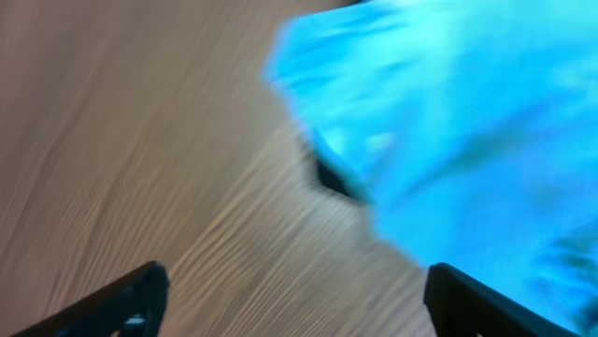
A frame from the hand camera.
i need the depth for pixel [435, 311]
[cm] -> 8.9 cm or so.
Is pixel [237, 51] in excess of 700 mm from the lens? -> no
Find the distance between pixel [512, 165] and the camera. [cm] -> Its depth is about 22.4 cm.
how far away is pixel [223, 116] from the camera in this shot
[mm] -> The camera is 298 mm from pixel [223, 116].
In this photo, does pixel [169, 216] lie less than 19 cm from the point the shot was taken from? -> no
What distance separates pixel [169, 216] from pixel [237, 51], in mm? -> Best guess: 189 mm.
